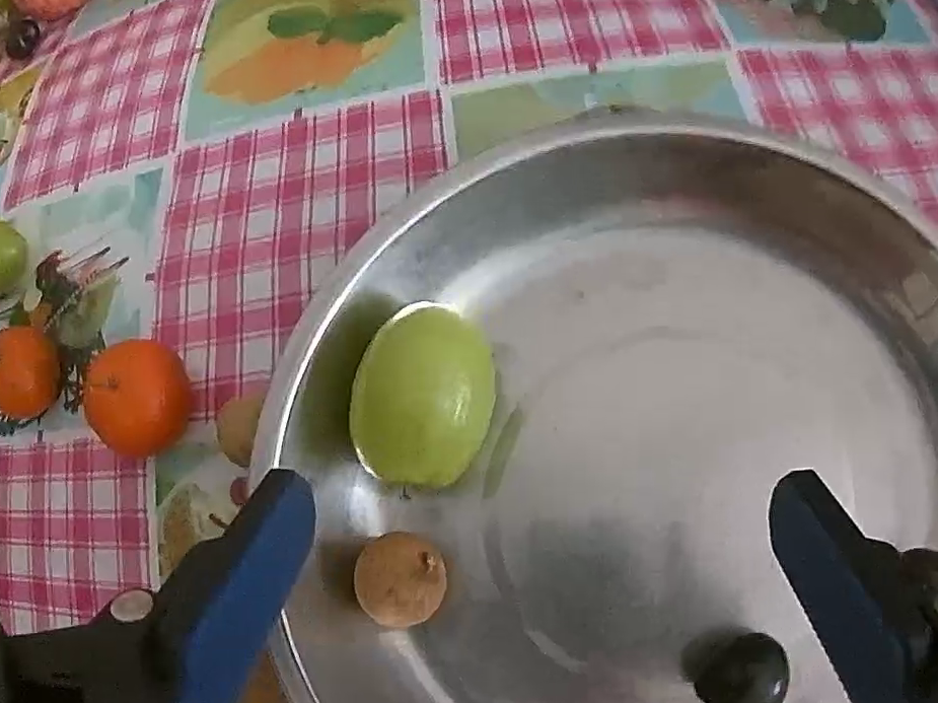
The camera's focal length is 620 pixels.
Hey, how wide's the green fruit @ (425, 381)? That'd be about 38 millimeters.
How far off is the steel bowl @ (706, 308) from whoever took this picture? It's about 195 millimeters away.
how far away is the orange @ (137, 391) from the camera in this shot Depth: 163 millimeters.
